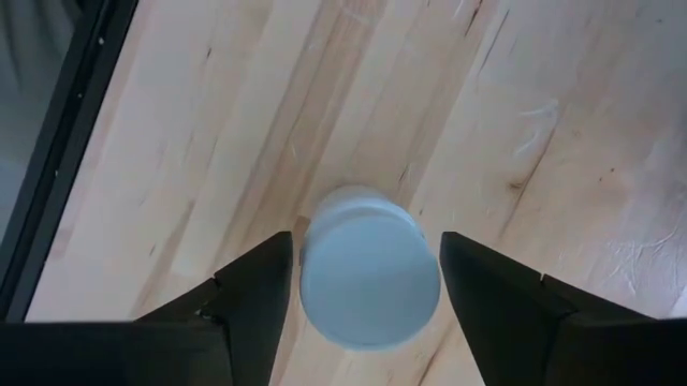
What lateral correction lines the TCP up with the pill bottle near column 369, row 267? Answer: 0.3 cm to the left
